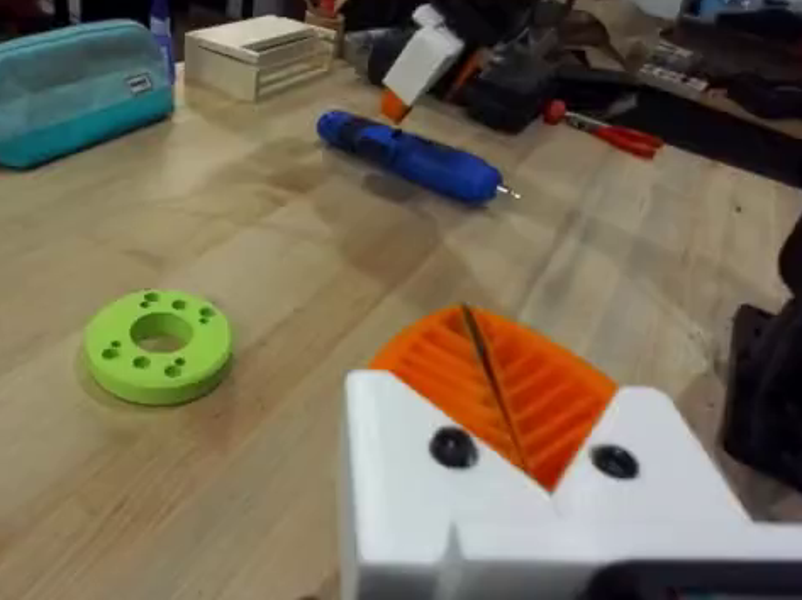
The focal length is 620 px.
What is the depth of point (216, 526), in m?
0.308
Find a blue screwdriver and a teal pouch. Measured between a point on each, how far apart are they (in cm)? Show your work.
Blue screwdriver: at (443, 168), depth ≈ 61.5 cm
Teal pouch: at (61, 88), depth ≈ 57.0 cm
Difference in the image plane ≈ 36.7 cm
Depth difference = 61.5 - 57.0 = 4.5 cm
Straight-line distance = sqrt(difference in the image plane^2 + depth difference^2) = sqrt(36.7^2 + 4.5^2) = 37.0 cm
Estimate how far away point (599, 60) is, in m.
1.399
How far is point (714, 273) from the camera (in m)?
0.596
